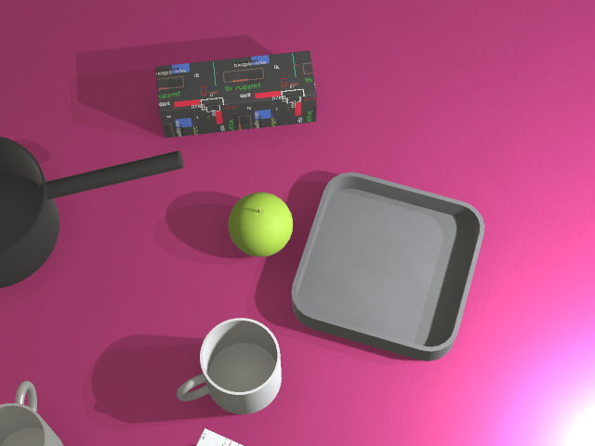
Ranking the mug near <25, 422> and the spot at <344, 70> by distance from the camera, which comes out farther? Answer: The spot at <344, 70>.
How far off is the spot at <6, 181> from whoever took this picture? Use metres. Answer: ~1.42 metres.
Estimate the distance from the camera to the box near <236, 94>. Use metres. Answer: ~1.40 metres.
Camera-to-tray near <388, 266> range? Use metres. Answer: ~1.37 metres.
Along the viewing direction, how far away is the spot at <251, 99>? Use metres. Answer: ~1.40 metres.
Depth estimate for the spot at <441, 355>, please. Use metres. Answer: ~1.32 metres.
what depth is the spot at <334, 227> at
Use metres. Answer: ~1.40 metres.
